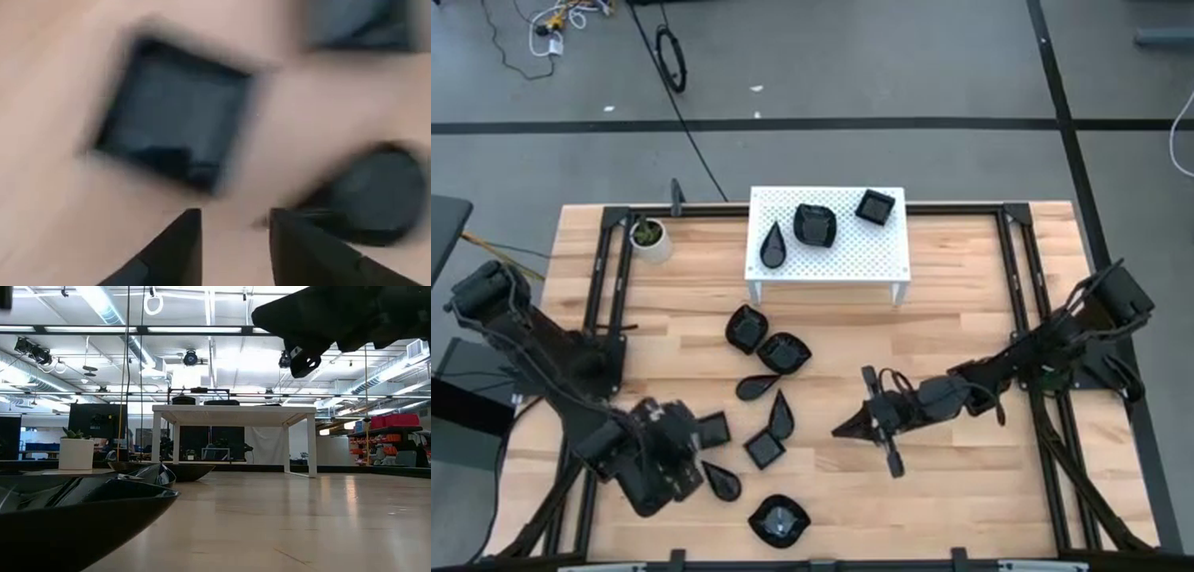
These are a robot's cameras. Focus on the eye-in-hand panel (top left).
Edge to edge, the square plate @ (178, 113) spans 6 centimeters.
